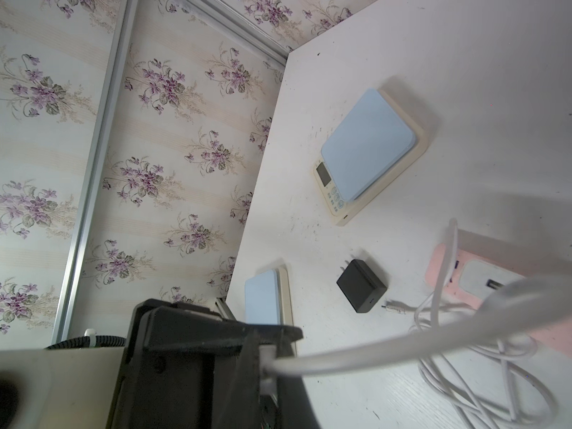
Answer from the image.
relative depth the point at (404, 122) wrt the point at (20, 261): -157 mm
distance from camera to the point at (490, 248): 260 mm
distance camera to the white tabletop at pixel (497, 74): 283 mm
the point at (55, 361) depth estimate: 93 mm
